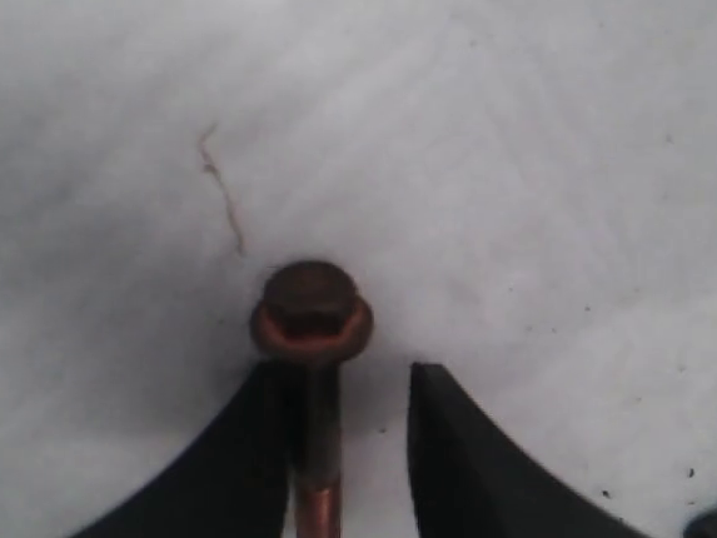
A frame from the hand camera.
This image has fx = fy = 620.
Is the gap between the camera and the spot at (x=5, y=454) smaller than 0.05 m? no
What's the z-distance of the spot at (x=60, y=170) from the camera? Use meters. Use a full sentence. The range from the camera to the spot at (x=60, y=170) is 0.088 m.
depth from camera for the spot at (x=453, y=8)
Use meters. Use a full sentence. The estimated depth of the spot at (x=453, y=8) from the camera is 0.096 m.
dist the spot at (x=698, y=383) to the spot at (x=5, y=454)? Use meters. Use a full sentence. The vector from the spot at (x=698, y=383) to the spot at (x=5, y=454) has a length of 0.162 m.
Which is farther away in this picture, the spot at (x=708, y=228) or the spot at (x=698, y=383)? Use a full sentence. Between the spot at (x=708, y=228) and the spot at (x=698, y=383), the one lying at greater depth is the spot at (x=698, y=383).
